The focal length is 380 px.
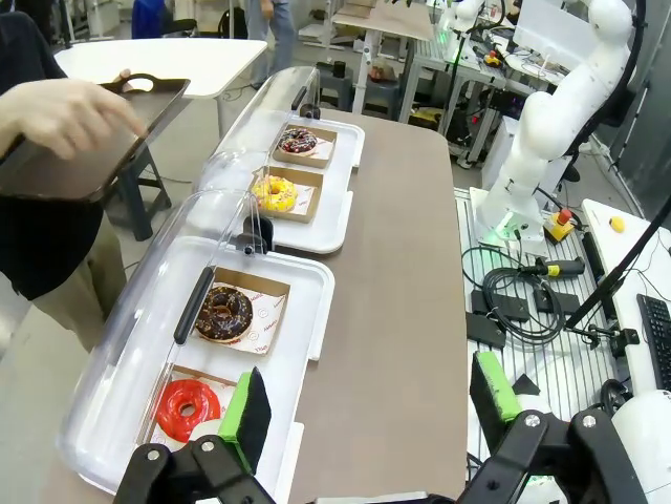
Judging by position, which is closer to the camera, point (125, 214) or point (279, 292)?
point (279, 292)

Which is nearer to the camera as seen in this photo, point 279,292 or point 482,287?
point 279,292

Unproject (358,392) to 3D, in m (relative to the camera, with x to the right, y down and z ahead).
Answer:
(0.035, 0.200, 0.541)

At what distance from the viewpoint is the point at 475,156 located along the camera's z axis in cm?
254.6

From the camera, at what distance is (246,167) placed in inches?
22.32

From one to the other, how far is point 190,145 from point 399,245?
6.772 ft

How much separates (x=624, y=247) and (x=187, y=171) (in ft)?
7.32

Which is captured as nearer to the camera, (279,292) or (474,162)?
(279,292)

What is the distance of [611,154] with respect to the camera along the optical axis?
118.04 inches

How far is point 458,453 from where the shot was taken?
48.9 cm

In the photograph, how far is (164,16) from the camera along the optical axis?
306.5cm

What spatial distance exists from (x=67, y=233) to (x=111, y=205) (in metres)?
1.44

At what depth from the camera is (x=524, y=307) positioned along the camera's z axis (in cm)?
84.5

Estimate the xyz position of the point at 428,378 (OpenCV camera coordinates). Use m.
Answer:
(0.148, 0.190, 0.566)

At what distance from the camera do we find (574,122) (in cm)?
68.5

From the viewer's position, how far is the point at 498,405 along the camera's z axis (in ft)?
0.33

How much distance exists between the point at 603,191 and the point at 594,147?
84.6cm

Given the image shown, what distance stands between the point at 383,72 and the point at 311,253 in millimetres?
2282

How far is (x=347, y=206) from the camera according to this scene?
75.4 centimetres

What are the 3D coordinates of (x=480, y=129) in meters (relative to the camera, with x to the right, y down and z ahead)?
(1.029, -0.896, 2.441)

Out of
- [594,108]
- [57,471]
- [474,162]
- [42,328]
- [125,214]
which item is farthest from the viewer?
[474,162]

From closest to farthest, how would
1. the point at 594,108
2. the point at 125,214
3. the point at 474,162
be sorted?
the point at 594,108 → the point at 125,214 → the point at 474,162

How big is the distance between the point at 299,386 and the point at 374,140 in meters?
0.69
